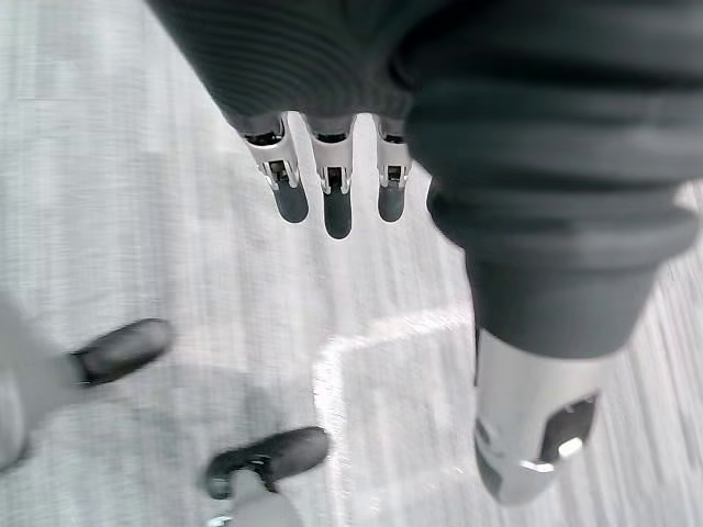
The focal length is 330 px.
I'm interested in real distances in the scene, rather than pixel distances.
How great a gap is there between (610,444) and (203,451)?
781mm

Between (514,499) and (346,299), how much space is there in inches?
19.24

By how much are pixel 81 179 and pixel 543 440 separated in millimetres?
653

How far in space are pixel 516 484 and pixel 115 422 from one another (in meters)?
0.553

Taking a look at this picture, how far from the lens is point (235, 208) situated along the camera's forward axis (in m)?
0.552

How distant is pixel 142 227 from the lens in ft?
1.681

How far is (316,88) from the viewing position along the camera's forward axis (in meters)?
0.061

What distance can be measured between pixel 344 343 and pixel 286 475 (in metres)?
0.209

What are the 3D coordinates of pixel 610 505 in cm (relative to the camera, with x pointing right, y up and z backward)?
(50.5, -47.2, -67.1)

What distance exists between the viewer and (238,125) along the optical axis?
96 mm

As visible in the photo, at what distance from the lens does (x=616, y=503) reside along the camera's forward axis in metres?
0.676

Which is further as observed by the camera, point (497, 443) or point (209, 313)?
point (209, 313)

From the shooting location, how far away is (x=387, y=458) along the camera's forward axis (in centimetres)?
55.4

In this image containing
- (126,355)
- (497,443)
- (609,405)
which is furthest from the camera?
(609,405)

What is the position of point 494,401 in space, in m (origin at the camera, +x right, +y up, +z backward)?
(0.028, -0.026, -0.069)

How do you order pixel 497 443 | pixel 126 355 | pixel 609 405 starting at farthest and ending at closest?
1. pixel 609 405
2. pixel 126 355
3. pixel 497 443

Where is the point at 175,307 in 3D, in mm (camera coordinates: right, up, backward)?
(-283, -53, -507)

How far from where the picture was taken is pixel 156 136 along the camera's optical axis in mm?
536

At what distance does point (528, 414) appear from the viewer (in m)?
0.065

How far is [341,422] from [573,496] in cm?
49.5

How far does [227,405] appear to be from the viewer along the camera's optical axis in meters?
0.505
